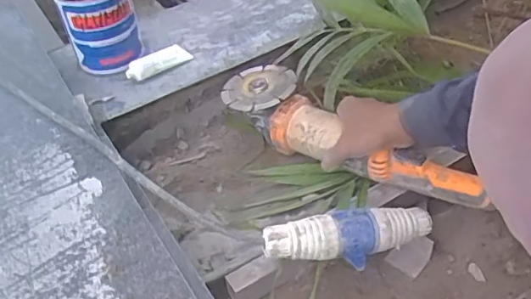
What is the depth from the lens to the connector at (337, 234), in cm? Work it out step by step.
Edges: (262, 238), (432, 229)
Real size across the view ≈ 18.8 cm
Size in the image = √((432 − 262)² + (238 − 229)²) = 170 px
Focal length ≈ 510 px
Distance from the camera = focal length × real size / size in the image = 510 × 18.8 / 170 = 56.4 cm
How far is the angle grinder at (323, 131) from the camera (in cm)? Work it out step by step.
Edges: (240, 71), (482, 208)
Real size across the view ≈ 36.2 cm
Size in the image = √((482 − 240)² + (208 − 71)²) = 278 px
Distance from the camera = focal length × real size / size in the image = 510 × 36.2 / 278 = 66.4 cm
